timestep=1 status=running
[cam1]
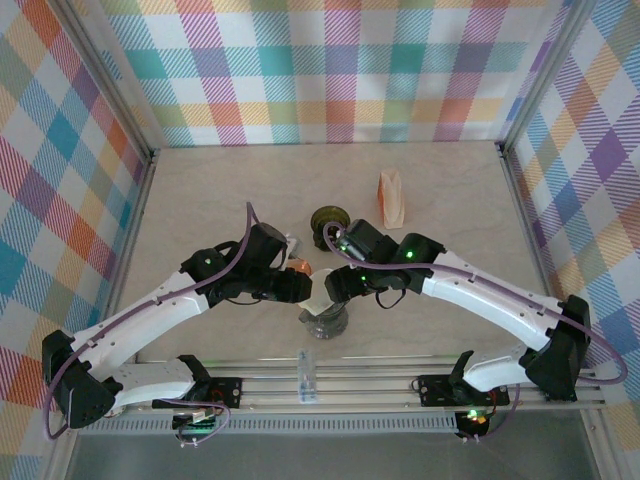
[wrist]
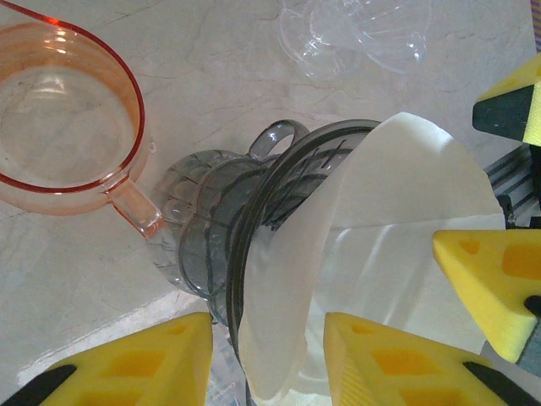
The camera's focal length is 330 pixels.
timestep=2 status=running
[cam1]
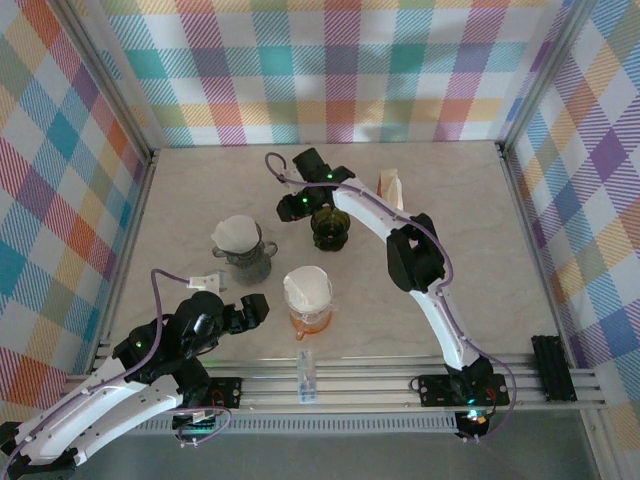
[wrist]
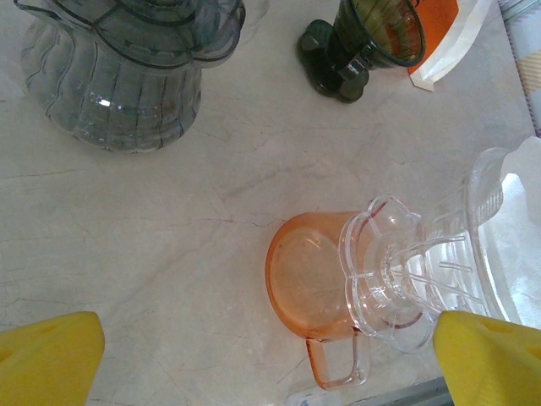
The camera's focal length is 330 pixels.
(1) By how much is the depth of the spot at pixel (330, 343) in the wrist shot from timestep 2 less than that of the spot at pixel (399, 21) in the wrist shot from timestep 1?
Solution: 7.9cm
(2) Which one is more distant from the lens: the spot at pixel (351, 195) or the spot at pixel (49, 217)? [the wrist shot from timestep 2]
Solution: the spot at pixel (351, 195)
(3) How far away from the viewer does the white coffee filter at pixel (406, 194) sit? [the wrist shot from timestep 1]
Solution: 12.8cm
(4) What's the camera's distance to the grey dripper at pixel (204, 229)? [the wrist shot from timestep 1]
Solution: 16.3cm
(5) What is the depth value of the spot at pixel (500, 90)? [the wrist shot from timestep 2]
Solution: 62.4cm
